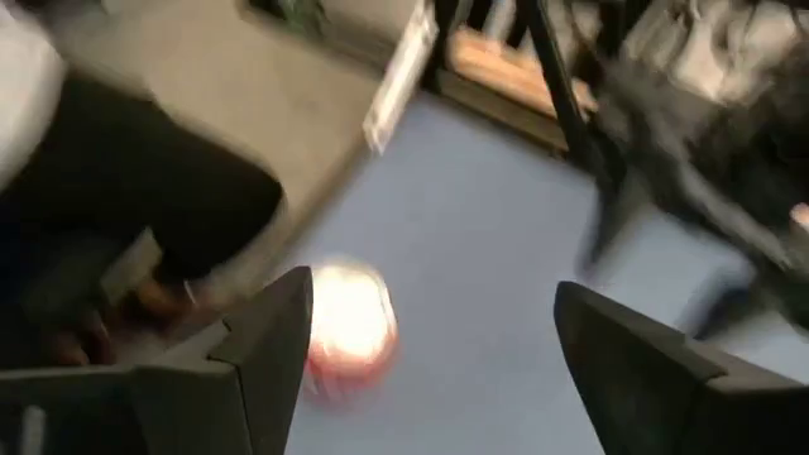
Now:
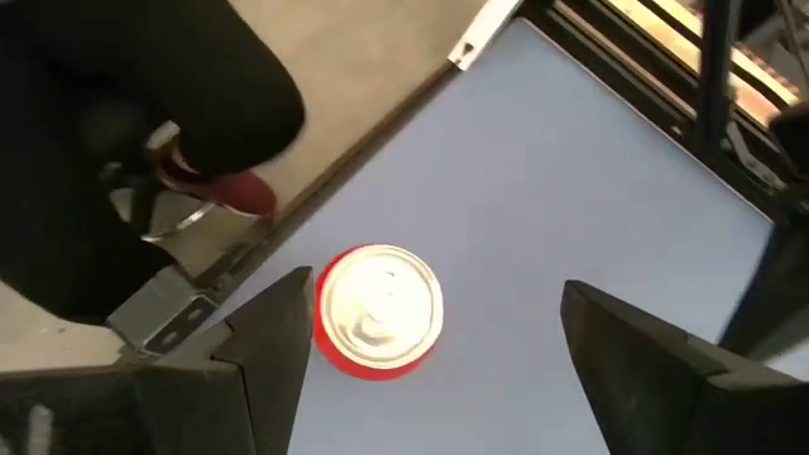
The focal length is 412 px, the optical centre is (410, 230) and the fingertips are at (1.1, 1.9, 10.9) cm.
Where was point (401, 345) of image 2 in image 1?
[368, 349]
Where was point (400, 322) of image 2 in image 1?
[362, 332]
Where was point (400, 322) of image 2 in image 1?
[362, 332]
